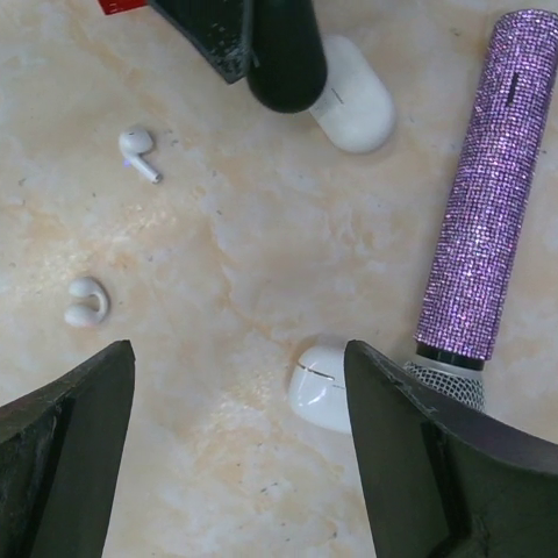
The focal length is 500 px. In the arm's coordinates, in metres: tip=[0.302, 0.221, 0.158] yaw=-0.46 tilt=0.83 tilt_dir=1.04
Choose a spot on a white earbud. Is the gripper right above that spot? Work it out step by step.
White earbud: pixel (134, 138)
Spot straight below the gripper: (224, 308)
Gap right in the picture: about -0.049 m
Gap up in the picture: about 0.093 m
Picture right, in the arm's axes = (cos(yaw), sin(yaw)) = (cos(-0.46), sin(-0.46)) = (0.896, -0.444)
Picture up, in the arm's axes = (-sin(yaw), cos(yaw)) = (0.444, 0.896)
Move = gap right * picture right + gap up * picture up = -0.049 * (0.896, -0.444) + 0.093 * (0.444, 0.896) = (-0.003, 0.105) m
Goal = tip + move = (0.302, 0.221) + (-0.003, 0.105) = (0.299, 0.326) m
Length of the move = sqrt((-0.003)^2 + 0.105^2) = 0.105 m
Lined up (within 0.02 m)? 0.105 >= 0.02, so no
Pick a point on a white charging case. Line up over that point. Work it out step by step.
White charging case: pixel (352, 111)
Spot straight below the gripper: (224, 308)
Gap right in the picture: about 0.066 m
Gap up in the picture: about 0.106 m
Picture right, in the arm's axes = (cos(yaw), sin(yaw)) = (cos(-0.46), sin(-0.46)) = (0.896, -0.444)
Picture up, in the arm's axes = (-sin(yaw), cos(yaw)) = (0.444, 0.896)
Move = gap right * picture right + gap up * picture up = 0.066 * (0.896, -0.444) + 0.106 * (0.444, 0.896) = (0.106, 0.066) m
Goal = tip + move = (0.302, 0.221) + (0.106, 0.066) = (0.408, 0.287) m
Length of the move = sqrt(0.106^2 + 0.066^2) = 0.125 m
Lined up already (within 0.02 m)? 0.125 >= 0.02, so no
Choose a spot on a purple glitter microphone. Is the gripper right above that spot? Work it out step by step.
Purple glitter microphone: pixel (493, 179)
Spot straight below the gripper: (224, 308)
Gap right in the picture: about 0.137 m
Gap up in the picture: about 0.070 m
Picture right, in the arm's axes = (cos(yaw), sin(yaw)) = (cos(-0.46), sin(-0.46)) = (0.896, -0.444)
Picture up, in the arm's axes = (-sin(yaw), cos(yaw)) = (0.444, 0.896)
Move = gap right * picture right + gap up * picture up = 0.137 * (0.896, -0.444) + 0.070 * (0.444, 0.896) = (0.154, 0.002) m
Goal = tip + move = (0.302, 0.221) + (0.154, 0.002) = (0.456, 0.223) m
Length of the move = sqrt(0.154^2 + 0.002^2) = 0.154 m
Lined up (within 0.02 m)? 0.154 >= 0.02, so no
